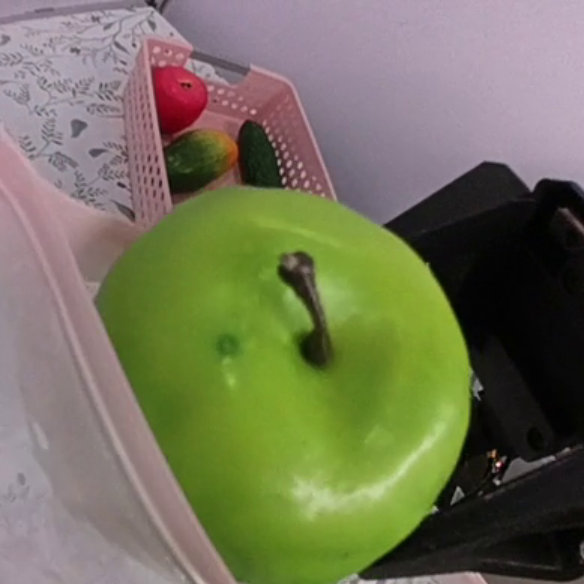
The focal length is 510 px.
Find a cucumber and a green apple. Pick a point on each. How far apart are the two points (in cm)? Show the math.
Cucumber: at (258, 155), depth ≈ 56.8 cm
Green apple: at (288, 343), depth ≈ 7.6 cm
Difference in the image plane ≈ 23.2 cm
Depth difference = 56.8 - 7.6 = 49.2 cm
Total distance = sqrt(difference in the image plane^2 + depth difference^2) = sqrt(23.2^2 + 49.2^2) = 54.4 cm
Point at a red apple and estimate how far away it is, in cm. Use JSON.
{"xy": [177, 89], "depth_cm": 48.5}
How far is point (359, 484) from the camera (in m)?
0.075
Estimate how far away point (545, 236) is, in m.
0.144
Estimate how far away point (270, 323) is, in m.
0.075
